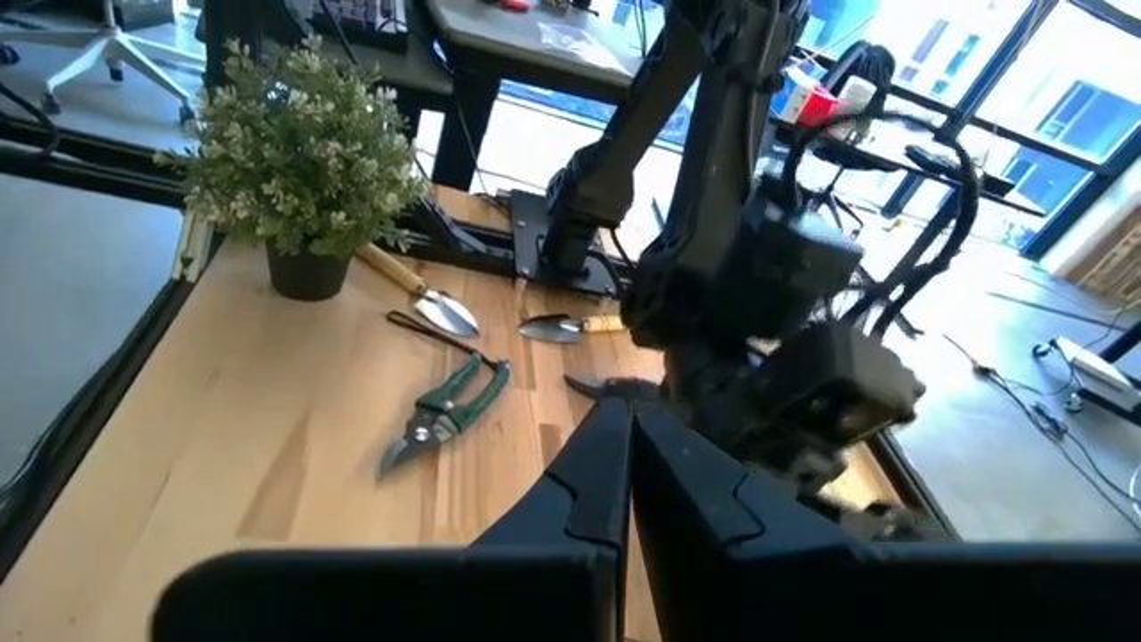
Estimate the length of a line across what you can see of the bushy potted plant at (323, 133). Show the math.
Real span: about 17.2 cm
Edges: (234, 235), (377, 74)
Span in the image = sqrt((377 - 234)^2 + (235 - 74)^2) = 215 px
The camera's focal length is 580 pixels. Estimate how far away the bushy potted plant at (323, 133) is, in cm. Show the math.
Distance = focal length * real span / span in the image = 580 * 17.2 / 215 = 46.4 cm
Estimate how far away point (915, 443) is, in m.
2.351
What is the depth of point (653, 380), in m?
0.640
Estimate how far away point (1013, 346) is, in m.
3.456
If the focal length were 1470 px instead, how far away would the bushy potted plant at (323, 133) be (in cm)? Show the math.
Distance = focal length * real span / span in the image = 1470 * 17.2 / 215 = 117.6 cm
